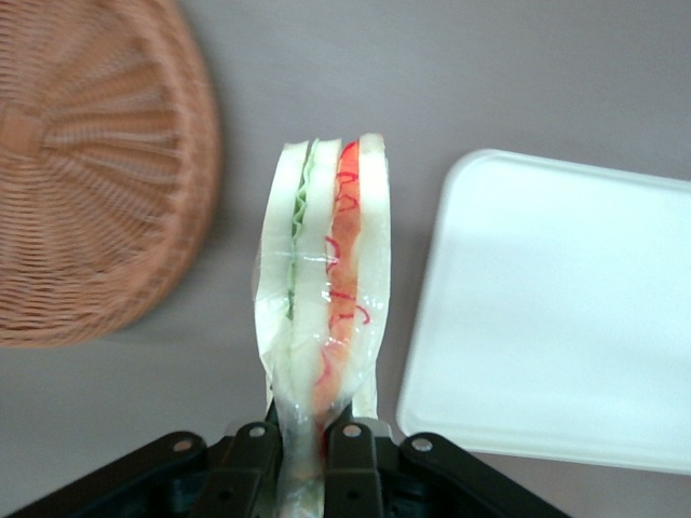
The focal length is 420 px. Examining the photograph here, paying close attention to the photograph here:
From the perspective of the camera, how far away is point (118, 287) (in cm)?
30.6

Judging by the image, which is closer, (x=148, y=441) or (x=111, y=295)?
(x=111, y=295)

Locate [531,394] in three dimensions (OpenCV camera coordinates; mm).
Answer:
(170, 120, 386)

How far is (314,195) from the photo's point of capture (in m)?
0.152

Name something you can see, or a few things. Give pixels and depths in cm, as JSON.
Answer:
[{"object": "reddish-brown woven basket", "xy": [86, 173], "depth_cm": 30.4}, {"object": "cream tray", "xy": [561, 313], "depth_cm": 36.5}, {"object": "sandwich", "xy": [324, 281], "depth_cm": 14.0}]

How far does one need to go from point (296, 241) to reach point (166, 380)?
28.9 centimetres

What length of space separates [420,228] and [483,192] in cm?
5.7

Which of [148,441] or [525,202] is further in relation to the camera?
[148,441]

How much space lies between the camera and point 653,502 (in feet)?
1.404

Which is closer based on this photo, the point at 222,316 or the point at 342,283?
the point at 342,283

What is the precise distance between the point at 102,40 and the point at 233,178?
0.123 m

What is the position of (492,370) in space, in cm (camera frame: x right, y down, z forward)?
(13.1, 9.6, 37.8)

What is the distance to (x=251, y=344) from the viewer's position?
36.3 cm

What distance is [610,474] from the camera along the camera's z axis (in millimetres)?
416

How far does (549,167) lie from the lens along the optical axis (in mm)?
330

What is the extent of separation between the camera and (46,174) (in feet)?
0.997

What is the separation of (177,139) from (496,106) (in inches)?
9.34

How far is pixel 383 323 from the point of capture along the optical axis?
0.145 m
